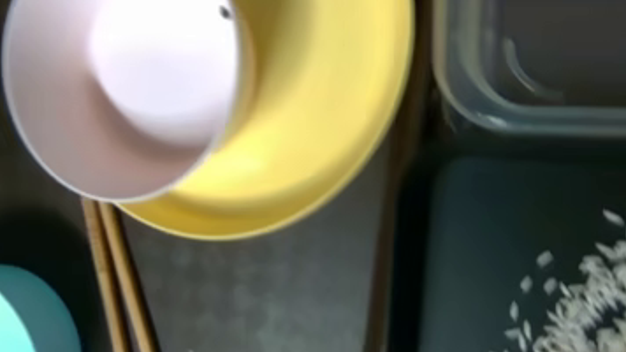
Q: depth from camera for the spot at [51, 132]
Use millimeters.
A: 265 mm
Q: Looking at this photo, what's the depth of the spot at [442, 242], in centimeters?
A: 25.5 cm
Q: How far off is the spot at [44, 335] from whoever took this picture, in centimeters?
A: 28.1 cm
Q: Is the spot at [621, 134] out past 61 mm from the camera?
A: Yes
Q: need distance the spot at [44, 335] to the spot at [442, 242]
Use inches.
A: 8.0 in
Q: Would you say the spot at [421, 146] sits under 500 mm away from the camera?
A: Yes
